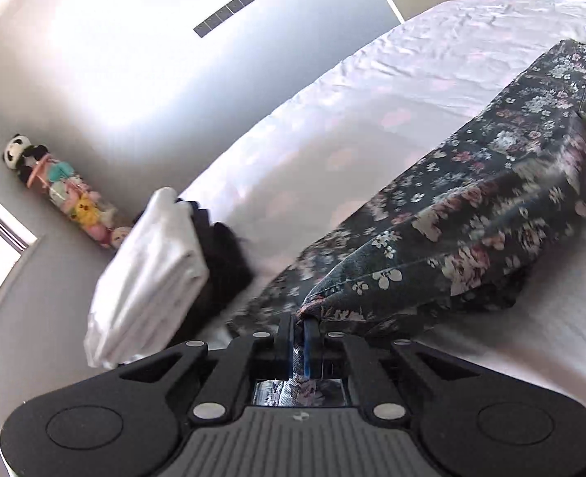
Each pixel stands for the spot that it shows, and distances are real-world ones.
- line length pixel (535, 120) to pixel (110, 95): 2.1 meters
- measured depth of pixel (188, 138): 1.8 meters
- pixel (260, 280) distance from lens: 0.5 meters
